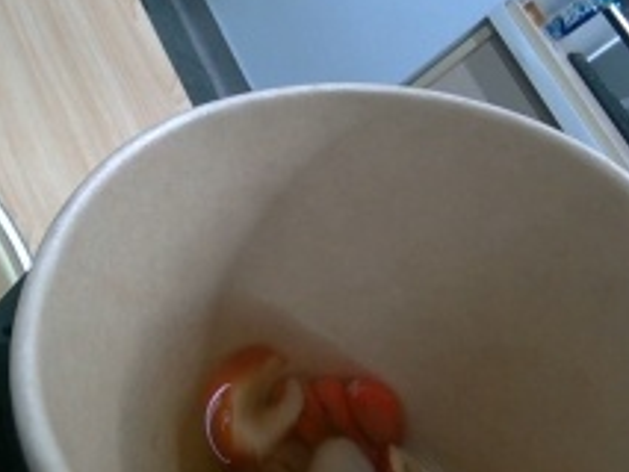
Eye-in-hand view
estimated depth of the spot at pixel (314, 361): 5 inches
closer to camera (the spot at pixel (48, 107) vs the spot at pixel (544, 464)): The spot at pixel (544, 464)
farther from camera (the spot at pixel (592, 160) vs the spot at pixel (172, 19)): The spot at pixel (172, 19)
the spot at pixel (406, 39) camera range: 58 inches
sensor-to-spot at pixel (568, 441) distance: 4 inches
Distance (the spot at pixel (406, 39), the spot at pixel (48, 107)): 48 inches
